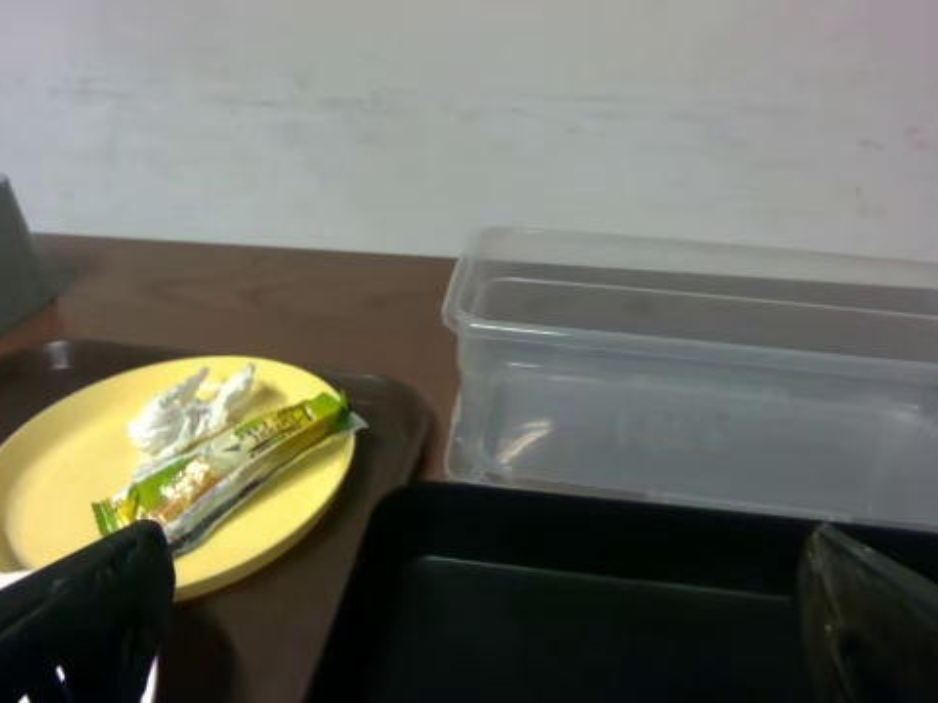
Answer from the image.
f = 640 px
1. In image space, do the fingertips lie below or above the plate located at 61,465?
Below.
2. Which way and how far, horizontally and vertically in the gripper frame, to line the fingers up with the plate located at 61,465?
Left 22.8 cm / down 13.0 cm.
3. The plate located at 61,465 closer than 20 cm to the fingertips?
No.
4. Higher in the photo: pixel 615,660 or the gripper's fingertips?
The gripper's fingertips.
